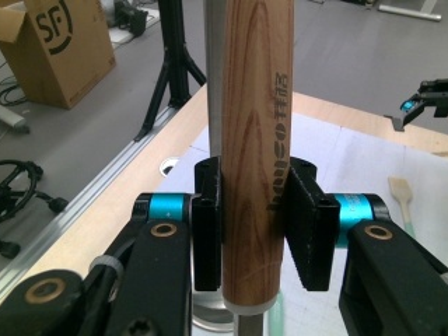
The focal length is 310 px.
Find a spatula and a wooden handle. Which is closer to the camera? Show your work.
Spatula: at (401, 189), depth ≈ 52.1 cm
Wooden handle: at (258, 34), depth ≈ 8.1 cm
Depths: 8.1 < 52.1
Answer: wooden handle
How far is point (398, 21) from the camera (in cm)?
246.1
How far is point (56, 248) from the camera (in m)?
0.462
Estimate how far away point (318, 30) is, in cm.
232.3
